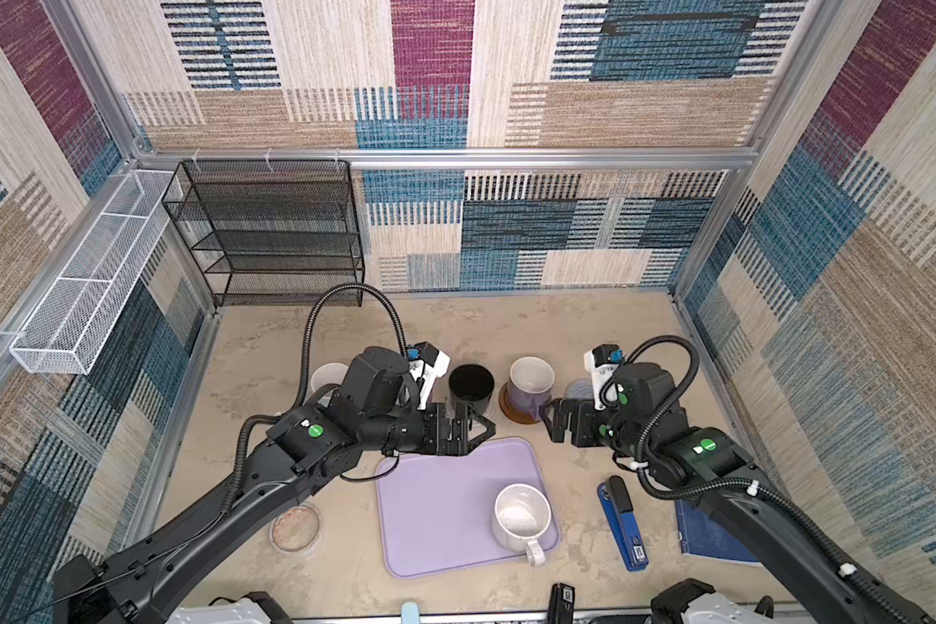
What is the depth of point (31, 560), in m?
0.705
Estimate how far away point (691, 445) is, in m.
0.547
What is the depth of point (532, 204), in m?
1.084
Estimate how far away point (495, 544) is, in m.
0.834
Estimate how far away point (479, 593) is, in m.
0.804
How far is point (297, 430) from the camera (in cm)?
51.5
